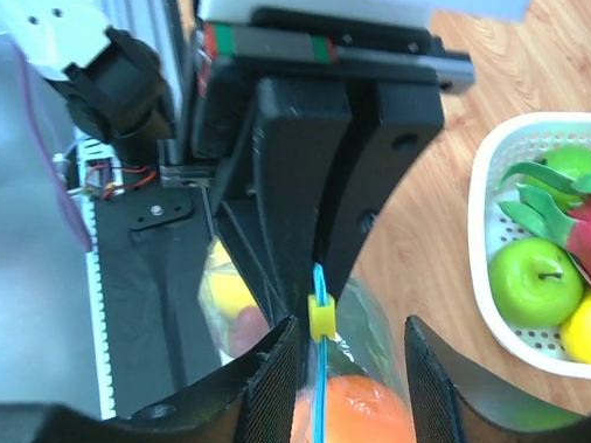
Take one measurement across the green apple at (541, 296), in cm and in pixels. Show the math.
True span ≈ 7.9 cm
Endpoints: (510, 243), (559, 326)
Span in pixels = √((559 − 510)² + (326 − 243)²) = 96 px
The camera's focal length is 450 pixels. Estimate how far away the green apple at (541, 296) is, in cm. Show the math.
Distance = focal length × true span ÷ span in pixels = 450 × 7.9 ÷ 96 = 37.0 cm
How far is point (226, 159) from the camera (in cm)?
14.8
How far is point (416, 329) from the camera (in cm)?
12.8
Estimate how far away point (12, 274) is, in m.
0.466
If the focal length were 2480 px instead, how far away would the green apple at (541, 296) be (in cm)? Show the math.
Distance = focal length × true span ÷ span in pixels = 2480 × 7.9 ÷ 96 = 204.1 cm
